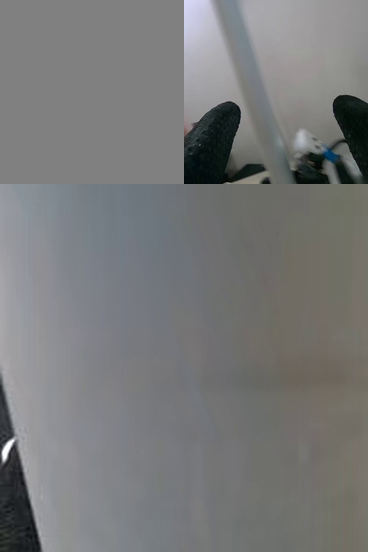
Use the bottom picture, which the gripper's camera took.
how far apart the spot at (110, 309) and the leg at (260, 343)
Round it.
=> Best guess: 1 centimetre.
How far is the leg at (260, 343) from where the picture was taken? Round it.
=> It's 5 centimetres away.
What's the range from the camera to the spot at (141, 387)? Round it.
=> About 5 centimetres from the camera.
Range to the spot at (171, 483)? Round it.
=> About 6 centimetres from the camera.
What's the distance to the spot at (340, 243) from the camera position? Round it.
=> Close to 5 centimetres.
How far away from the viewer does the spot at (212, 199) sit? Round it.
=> Close to 5 centimetres.
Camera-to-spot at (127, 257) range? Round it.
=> Depth: 5 centimetres.
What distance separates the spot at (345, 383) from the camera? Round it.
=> About 5 centimetres.
